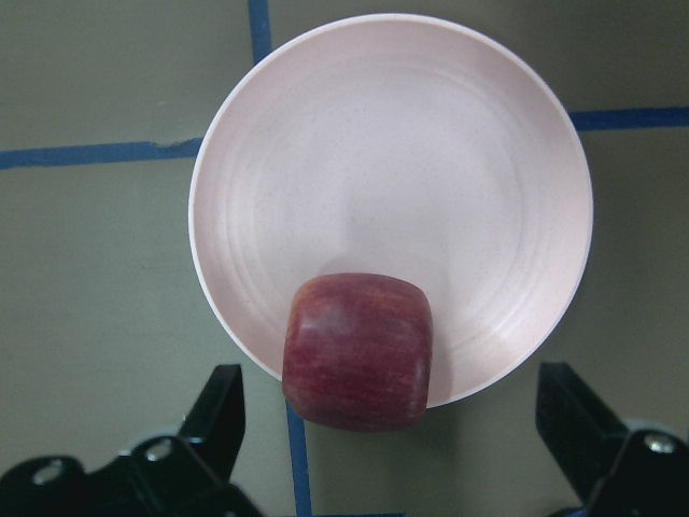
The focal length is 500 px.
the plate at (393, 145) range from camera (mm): 248
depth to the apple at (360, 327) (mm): 202
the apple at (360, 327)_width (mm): 61
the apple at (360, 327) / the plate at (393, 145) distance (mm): 96
